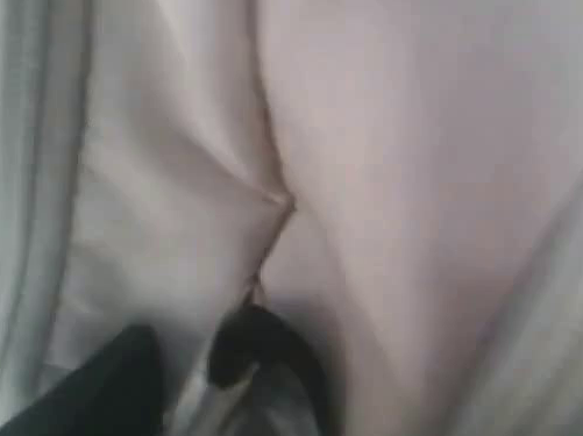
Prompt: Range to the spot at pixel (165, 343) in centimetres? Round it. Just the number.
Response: 10

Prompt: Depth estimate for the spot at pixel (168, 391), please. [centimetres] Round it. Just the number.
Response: 11

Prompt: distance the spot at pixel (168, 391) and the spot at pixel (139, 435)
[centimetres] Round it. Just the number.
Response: 1

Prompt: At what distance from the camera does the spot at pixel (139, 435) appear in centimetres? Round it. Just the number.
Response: 11

